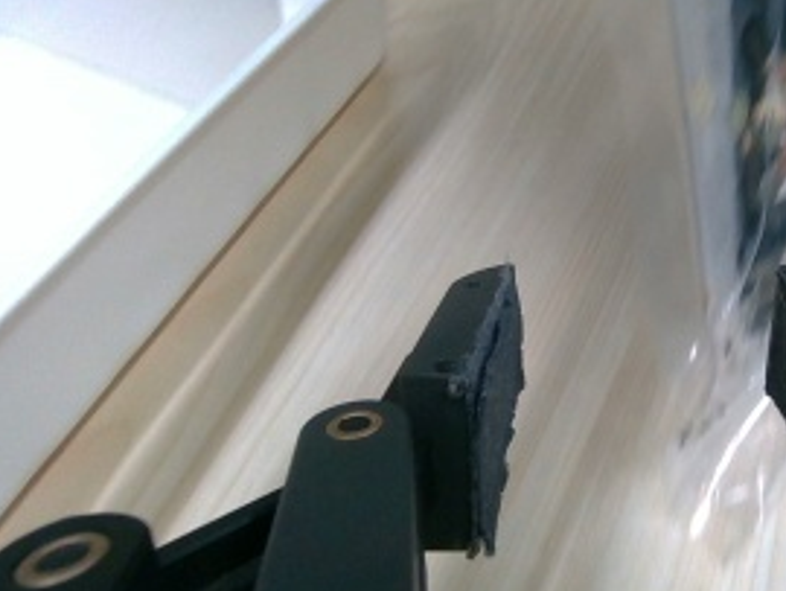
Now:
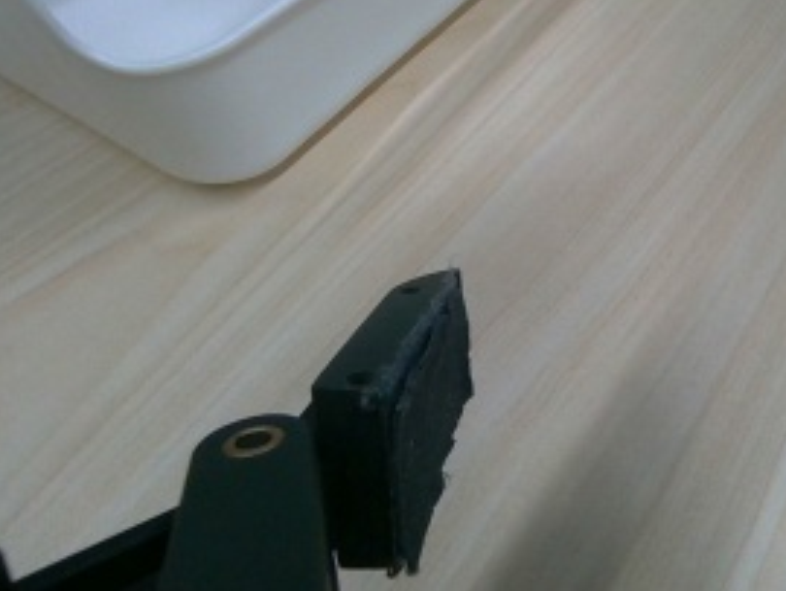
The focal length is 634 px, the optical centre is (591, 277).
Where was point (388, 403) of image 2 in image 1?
on the gripper
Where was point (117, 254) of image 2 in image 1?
out of view
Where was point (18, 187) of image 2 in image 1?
out of view
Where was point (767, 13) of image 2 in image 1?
[606, 212]
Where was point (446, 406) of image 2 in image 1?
on the gripper
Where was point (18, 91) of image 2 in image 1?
out of view
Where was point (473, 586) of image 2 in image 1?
out of view
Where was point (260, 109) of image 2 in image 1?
out of view
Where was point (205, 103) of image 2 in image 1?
out of view
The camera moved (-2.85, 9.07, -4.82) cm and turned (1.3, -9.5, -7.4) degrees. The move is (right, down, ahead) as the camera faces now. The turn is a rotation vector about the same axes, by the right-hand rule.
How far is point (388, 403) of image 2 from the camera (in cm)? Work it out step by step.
In image 1: it moves with the camera, so can't triangulate
Depth by eye ≈ 6.8 cm
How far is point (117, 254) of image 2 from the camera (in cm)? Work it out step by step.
In image 1: out of view, so can't triangulate
Depth by eye ≈ 16.8 cm
